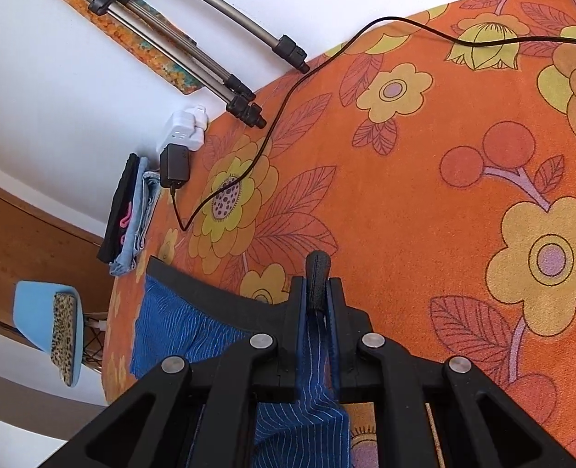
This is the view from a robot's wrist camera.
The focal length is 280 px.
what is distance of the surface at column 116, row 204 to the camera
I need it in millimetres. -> 563 mm
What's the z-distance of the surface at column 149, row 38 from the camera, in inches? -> 8.3 in
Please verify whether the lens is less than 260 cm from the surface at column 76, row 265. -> yep
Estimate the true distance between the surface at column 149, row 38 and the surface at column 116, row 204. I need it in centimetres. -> 45.1 cm
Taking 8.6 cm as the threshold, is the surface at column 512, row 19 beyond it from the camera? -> yep
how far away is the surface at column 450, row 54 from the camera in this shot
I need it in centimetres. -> 16.6 cm
